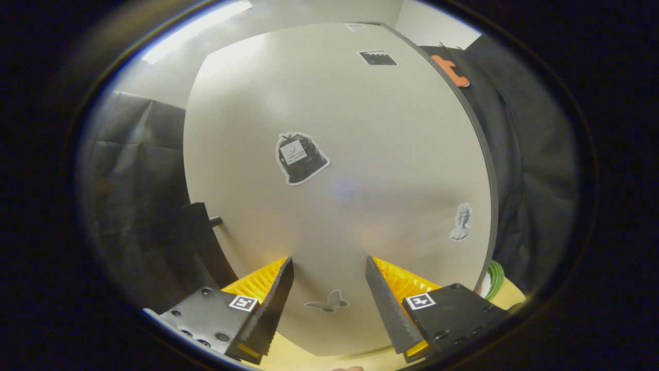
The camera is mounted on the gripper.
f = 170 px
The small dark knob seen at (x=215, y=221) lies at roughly 0.14m from the camera.
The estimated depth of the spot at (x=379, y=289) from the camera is 0.10m.
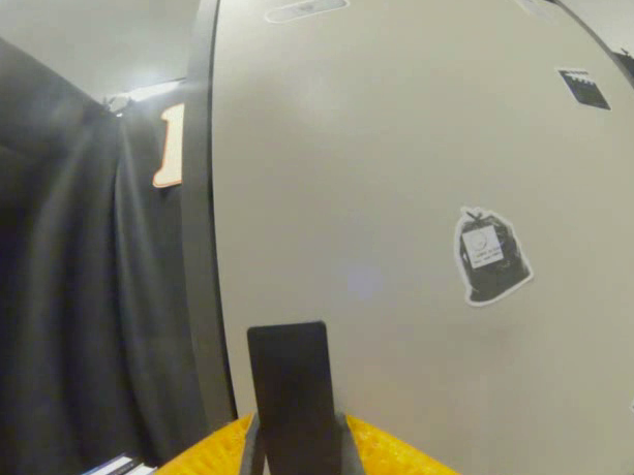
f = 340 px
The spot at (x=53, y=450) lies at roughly 0.36m from the camera.
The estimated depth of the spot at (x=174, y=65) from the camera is 0.94m.
